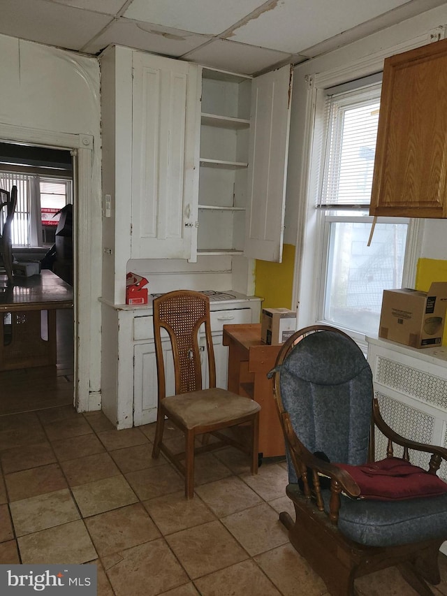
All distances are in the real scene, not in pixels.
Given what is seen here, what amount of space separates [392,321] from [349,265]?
82cm

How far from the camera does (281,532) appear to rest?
7.91 ft

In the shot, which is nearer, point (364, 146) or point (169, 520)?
point (169, 520)

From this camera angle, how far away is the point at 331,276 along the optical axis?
338cm

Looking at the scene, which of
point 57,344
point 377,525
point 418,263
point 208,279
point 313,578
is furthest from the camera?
point 57,344

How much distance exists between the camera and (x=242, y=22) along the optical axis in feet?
8.79

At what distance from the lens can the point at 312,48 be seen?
309 cm

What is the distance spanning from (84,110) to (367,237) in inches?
87.7

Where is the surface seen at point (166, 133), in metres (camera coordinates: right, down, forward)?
(-0.41, -1.19, 3.39)

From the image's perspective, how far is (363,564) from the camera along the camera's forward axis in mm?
1884

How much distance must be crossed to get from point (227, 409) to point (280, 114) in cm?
208

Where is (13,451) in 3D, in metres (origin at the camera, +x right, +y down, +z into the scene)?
(-1.39, 1.01, 3.11)

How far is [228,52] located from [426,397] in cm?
253

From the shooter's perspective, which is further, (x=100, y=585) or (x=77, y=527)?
(x=77, y=527)

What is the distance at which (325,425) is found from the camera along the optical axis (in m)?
2.26

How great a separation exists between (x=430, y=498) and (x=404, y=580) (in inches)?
20.0

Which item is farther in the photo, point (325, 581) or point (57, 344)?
point (57, 344)

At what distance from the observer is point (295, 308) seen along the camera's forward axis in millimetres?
3490

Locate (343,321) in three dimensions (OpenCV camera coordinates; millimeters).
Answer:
(844, 161, 3285)

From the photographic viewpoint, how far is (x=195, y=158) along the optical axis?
138 inches

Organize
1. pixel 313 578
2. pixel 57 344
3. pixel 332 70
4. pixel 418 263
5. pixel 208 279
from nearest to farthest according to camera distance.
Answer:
pixel 313 578 < pixel 418 263 < pixel 332 70 < pixel 208 279 < pixel 57 344

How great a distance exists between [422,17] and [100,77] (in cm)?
217

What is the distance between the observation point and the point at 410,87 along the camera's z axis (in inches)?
88.4
